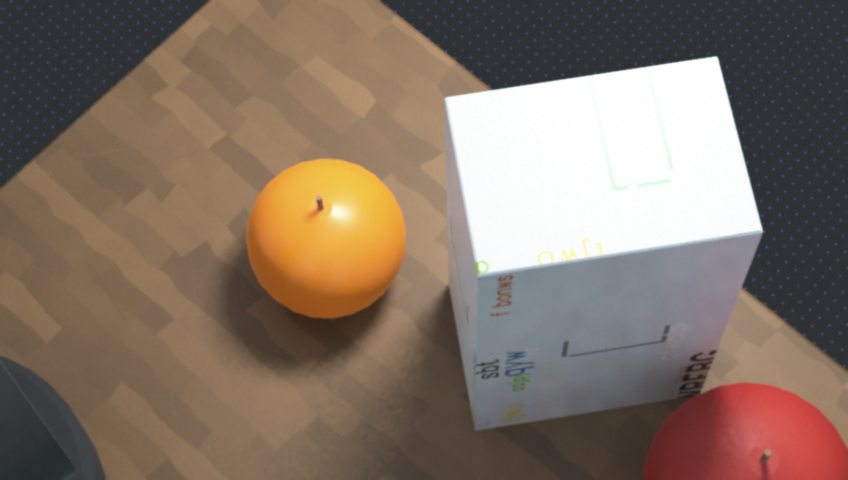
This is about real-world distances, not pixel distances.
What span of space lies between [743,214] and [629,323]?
0.075 metres

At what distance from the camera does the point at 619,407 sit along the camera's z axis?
2.347 feet

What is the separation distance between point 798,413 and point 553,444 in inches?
4.33

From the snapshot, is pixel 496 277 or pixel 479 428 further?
pixel 479 428

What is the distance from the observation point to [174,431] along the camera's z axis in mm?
716

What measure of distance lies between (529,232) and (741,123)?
0.906 metres

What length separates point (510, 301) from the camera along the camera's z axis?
1.923 ft

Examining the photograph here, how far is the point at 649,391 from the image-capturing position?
70.2cm

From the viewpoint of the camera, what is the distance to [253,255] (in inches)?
27.66

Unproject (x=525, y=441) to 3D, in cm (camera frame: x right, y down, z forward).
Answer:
(4.1, 8.2, 71.1)

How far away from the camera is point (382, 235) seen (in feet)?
2.279

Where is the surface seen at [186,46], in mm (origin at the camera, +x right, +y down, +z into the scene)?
(-107, -87, 789)

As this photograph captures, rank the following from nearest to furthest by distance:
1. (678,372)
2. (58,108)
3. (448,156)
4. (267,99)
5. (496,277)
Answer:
(496,277) < (448,156) < (678,372) < (267,99) < (58,108)

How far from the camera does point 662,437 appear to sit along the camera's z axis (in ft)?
2.153

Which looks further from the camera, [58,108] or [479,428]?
[58,108]

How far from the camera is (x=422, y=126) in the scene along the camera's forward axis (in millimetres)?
770

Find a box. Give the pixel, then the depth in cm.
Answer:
(594,239), 56.5 cm

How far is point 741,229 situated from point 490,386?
0.455ft
